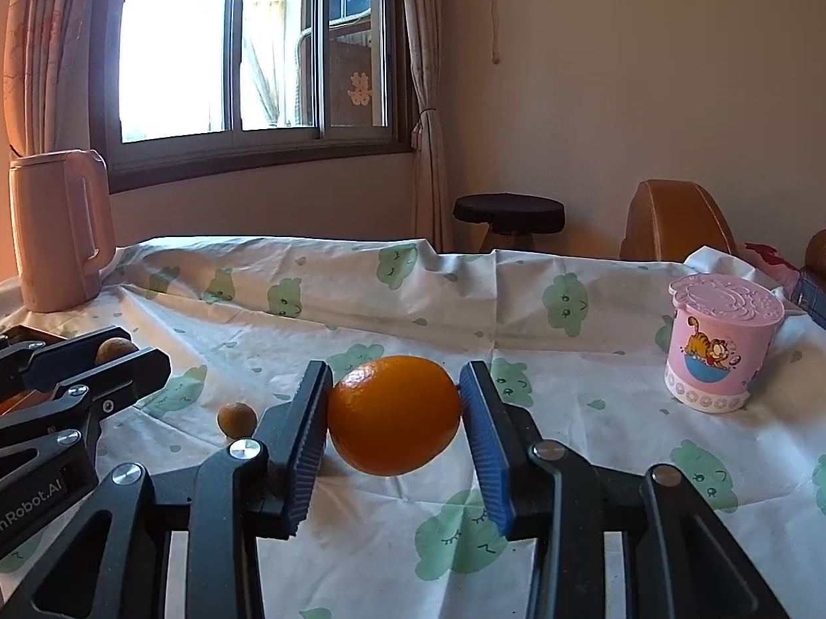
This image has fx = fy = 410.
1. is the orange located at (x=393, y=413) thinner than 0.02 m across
No.
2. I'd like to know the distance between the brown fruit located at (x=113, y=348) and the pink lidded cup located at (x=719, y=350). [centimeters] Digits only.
35.3
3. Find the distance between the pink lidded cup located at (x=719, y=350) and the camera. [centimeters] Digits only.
21.1
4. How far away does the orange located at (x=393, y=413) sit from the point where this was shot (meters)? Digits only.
0.100
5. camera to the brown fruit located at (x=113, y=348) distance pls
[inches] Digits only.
5.4
